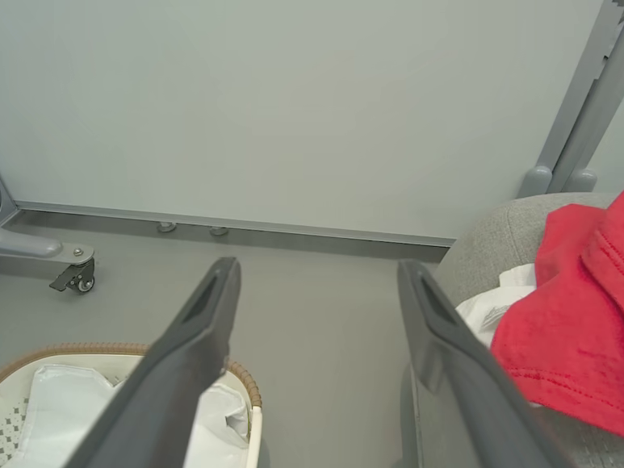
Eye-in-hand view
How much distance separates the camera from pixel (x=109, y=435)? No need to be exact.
62 mm.

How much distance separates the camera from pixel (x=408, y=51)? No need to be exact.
543 mm.

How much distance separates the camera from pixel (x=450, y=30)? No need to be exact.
523 mm.

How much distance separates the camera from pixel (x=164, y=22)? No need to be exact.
546 mm.

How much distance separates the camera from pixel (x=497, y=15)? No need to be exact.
509 mm.

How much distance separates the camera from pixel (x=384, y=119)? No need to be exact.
605 mm.

